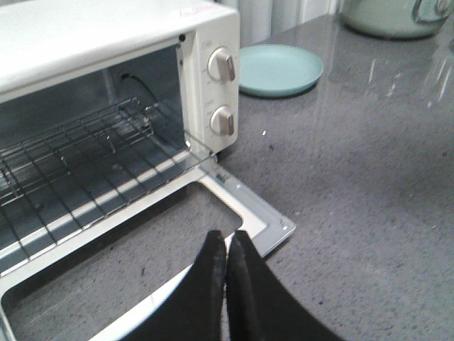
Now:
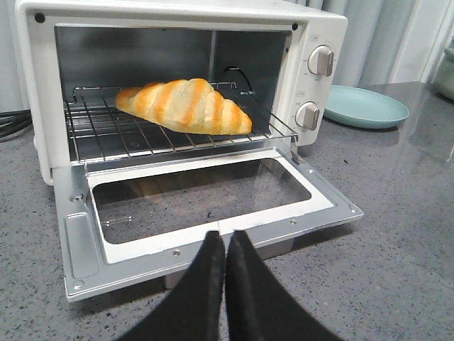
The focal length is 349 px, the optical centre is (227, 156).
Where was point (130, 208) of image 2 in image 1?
[54, 294]
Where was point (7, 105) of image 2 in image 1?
out of view
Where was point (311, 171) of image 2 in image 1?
[238, 186]
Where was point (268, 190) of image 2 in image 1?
[200, 214]
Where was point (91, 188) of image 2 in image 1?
[0, 301]
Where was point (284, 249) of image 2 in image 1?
hidden
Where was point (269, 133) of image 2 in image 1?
[187, 147]
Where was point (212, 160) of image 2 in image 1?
[131, 207]
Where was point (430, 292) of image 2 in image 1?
[368, 289]
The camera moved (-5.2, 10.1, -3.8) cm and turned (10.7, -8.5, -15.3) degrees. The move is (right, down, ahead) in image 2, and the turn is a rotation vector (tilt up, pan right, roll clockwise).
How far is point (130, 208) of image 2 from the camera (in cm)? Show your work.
Same point in image 1: (54, 294)
Lens distortion: small
Corrected for the turn = (54, 294) rotated by (-10.7, 8.5, 15.3) degrees = (65, 316)
Disparity in y = 316 − 208 = 108 px
Pixels from centre = 316 − 156 = 160 px
Depth = (focal length × move down − pixels from centre × move ahead) / disparity = (349 × 10.1 − 160 × (-3.8)) / 108 = (3524.9 − (-608)) / 108 = 4132.9 / 108 = 38.3 cm
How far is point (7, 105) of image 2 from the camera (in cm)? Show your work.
Same point in image 1: out of view, so can't triangulate
Estimated depth ≈ 57.1 cm
